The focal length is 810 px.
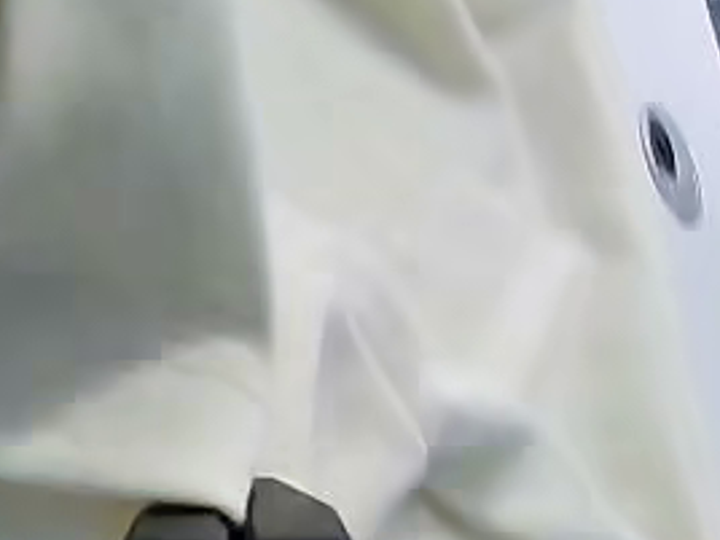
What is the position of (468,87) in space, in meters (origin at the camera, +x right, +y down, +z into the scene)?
(0.029, -0.049, 0.253)

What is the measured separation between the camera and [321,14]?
0.216m

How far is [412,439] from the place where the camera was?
0.171m

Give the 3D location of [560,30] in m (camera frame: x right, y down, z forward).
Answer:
(0.064, -0.075, 0.304)

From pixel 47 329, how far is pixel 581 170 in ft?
0.749

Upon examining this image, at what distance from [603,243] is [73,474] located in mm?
226

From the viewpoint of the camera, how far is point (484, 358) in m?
0.209

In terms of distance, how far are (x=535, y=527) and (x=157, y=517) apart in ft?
0.458

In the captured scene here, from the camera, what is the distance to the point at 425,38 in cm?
24.2

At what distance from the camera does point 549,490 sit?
202 millimetres

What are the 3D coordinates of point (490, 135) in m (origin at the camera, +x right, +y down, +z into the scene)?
(0.036, -0.037, 0.257)

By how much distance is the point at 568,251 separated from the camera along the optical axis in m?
0.271

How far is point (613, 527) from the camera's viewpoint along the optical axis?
212 millimetres

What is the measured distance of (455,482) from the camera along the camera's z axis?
18.5 cm

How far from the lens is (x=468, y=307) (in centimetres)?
21.6
